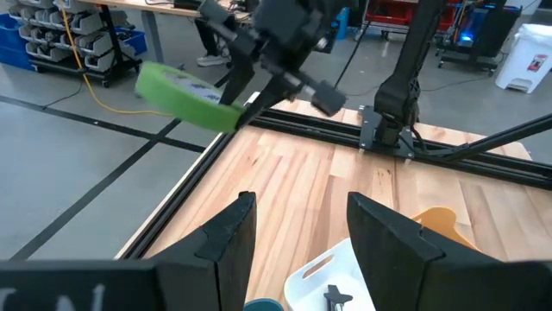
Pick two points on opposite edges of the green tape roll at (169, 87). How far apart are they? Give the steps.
Real size ≈ 9.7 cm
Edge pixels: (141, 74), (237, 122)
Size in the image = sqrt((237 - 141)^2 + (122 - 74)^2) = 107 px
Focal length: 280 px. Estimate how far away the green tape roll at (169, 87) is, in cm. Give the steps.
Depth = focal length * real size / size in the image = 280 * 9.7 / 107 = 25.4 cm
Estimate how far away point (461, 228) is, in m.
0.511
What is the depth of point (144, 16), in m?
2.372
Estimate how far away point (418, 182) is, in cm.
60.1
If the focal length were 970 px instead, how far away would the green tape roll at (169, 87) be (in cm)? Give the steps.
Depth = focal length * real size / size in the image = 970 * 9.7 / 107 = 87.9 cm
